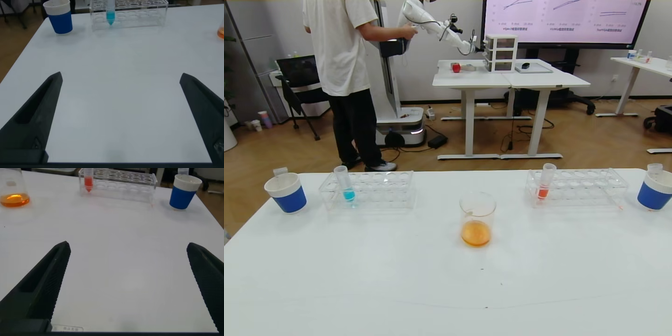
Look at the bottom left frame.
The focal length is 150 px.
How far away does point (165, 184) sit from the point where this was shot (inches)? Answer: 108.5 in.
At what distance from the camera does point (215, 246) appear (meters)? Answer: 0.367 m.
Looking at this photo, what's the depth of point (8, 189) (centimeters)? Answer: 39.3 cm.
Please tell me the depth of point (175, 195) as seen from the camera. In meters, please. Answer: 0.462 m.
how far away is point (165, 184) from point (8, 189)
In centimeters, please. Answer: 288.5 cm.
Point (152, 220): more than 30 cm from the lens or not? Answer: Yes.
